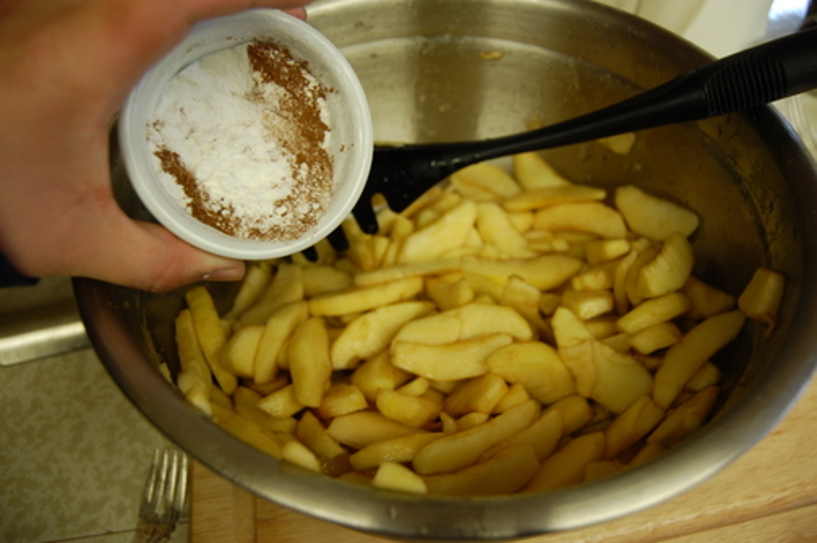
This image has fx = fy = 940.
How far into the scene is the spot at pixel (556, 235), counting from the camera?
a. 21.6cm b. 46.7cm c. 100.9cm
=> b.
The black plastic utensil at (611, 120): more than 20cm from the lens or not?
a. Yes b. No
=> a.
How far are the ground spice in cup at (247, 141) and the white plastic container at (339, 127) from each other?
a. 1.3cm b. 2.2cm c. 3.8cm
=> c.
How far does the pile of apple slice at (479, 339) lie from the point of view of this shot?
a. 39.8cm b. 62.6cm c. 154.7cm d. 98.4cm
=> a.
